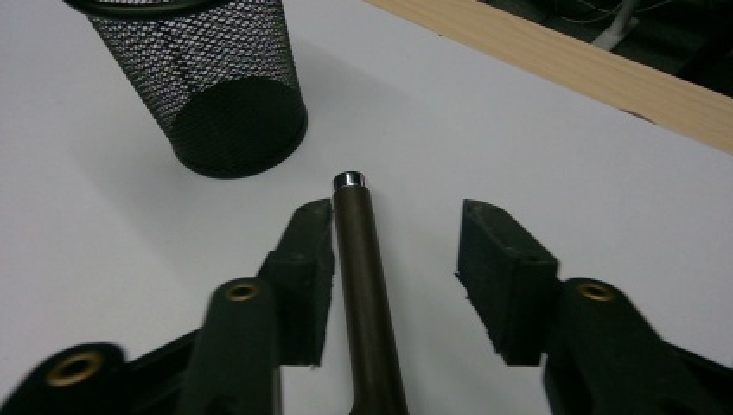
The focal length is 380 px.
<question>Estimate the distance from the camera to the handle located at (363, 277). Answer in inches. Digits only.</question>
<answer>6</answer>
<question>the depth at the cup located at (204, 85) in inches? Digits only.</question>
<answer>6</answer>
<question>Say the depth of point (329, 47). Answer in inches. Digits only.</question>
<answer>11</answer>
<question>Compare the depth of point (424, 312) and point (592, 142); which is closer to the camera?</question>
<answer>point (424, 312)</answer>
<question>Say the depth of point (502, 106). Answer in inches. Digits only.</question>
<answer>9</answer>
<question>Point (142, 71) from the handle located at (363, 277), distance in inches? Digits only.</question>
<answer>5</answer>
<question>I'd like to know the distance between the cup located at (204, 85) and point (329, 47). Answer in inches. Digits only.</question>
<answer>6</answer>
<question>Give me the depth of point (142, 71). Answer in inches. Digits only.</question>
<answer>6</answer>
